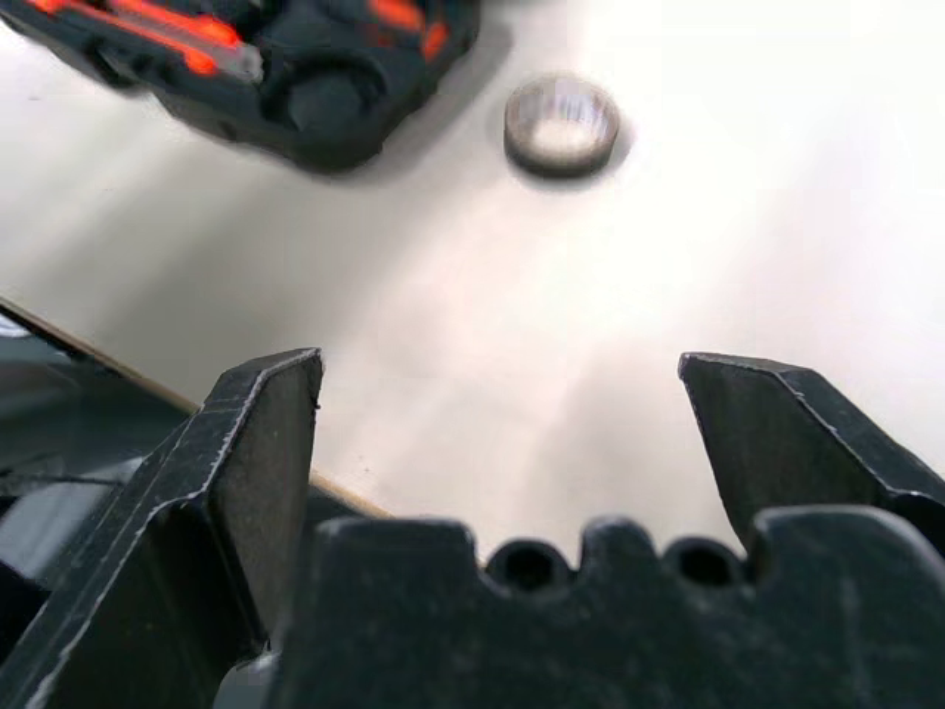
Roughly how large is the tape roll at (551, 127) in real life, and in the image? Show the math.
Real size ≈ 4.9 cm
Endpoints: (504, 127), (619, 127)
Size in pixels = 619 - 504 = 115 px
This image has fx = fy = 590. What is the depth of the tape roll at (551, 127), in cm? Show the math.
Distance = focal length · real size / size in pixels = 590 · 4.9 / 115 = 25.1 cm
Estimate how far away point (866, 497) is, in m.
0.061
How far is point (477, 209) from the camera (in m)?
0.248
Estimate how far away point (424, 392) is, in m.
0.217
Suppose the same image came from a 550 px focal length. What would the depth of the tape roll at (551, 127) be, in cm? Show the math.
Distance = focal length · real size / size in pixels = 550 · 4.9 / 115 = 23.4 cm
